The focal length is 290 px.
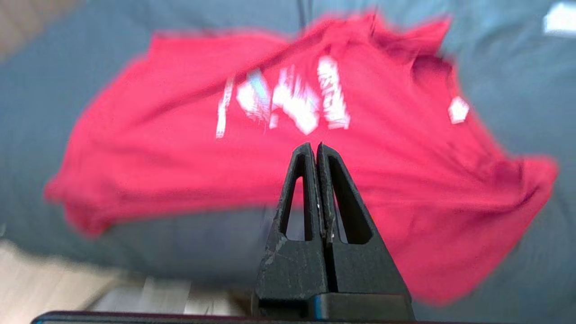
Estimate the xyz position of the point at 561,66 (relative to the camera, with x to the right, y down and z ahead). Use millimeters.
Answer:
(348, -122, 367)

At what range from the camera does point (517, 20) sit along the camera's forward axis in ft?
1.433

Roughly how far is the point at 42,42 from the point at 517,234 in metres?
0.821

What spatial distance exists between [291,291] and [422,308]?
0.892 ft

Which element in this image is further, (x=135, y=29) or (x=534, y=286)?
(x=135, y=29)

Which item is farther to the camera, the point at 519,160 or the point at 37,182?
the point at 37,182

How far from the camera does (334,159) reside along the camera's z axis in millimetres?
114

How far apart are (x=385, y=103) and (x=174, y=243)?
0.304m

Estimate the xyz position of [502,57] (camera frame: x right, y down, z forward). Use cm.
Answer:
(29.2, -14.2, 39.1)

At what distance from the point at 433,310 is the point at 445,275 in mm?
38

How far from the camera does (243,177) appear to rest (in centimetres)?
32.2

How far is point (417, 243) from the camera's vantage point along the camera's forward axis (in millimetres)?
275

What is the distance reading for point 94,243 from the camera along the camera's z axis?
1.328ft

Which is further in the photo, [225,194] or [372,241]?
[225,194]

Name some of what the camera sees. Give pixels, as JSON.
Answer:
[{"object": "garment", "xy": [288, 148]}]

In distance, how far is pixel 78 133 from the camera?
1.316ft

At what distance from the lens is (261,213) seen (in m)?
0.314

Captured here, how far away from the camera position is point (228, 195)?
32.2 centimetres
